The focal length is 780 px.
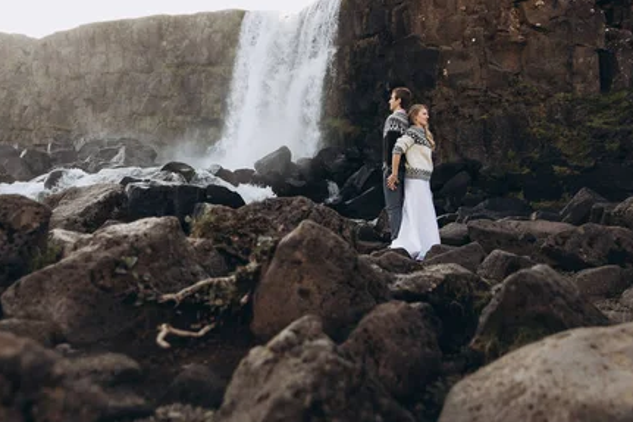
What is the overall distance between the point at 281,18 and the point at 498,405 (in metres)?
34.5

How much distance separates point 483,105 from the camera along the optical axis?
25.8 m

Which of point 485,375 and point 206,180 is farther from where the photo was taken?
point 206,180

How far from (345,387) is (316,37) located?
3014 cm

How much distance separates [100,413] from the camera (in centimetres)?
327

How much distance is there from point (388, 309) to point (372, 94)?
2624cm

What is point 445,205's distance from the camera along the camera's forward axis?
22.8 m

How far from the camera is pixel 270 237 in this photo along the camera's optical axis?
5.48 metres

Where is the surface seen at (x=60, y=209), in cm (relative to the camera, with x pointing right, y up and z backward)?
(-248, 1, -747)

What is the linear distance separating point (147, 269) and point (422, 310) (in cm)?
178

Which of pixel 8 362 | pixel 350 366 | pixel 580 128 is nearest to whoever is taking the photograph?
pixel 8 362

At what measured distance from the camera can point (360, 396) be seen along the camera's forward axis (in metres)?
3.58

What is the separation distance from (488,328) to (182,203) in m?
11.7

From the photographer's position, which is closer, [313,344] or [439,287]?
[313,344]

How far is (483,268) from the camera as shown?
8.25 m

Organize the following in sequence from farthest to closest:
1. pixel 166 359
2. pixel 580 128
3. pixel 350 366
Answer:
pixel 580 128, pixel 166 359, pixel 350 366

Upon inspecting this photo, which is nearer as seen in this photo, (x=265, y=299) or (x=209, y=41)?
(x=265, y=299)

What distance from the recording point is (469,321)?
548cm

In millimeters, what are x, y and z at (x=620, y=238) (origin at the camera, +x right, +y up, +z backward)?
(3987, -370, -10383)

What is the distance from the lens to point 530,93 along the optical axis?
2545 centimetres

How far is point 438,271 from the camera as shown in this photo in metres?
5.81

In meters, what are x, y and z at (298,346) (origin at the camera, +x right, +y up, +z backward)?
(-0.09, -0.66, -3.77)

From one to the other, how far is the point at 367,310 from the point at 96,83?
4735cm
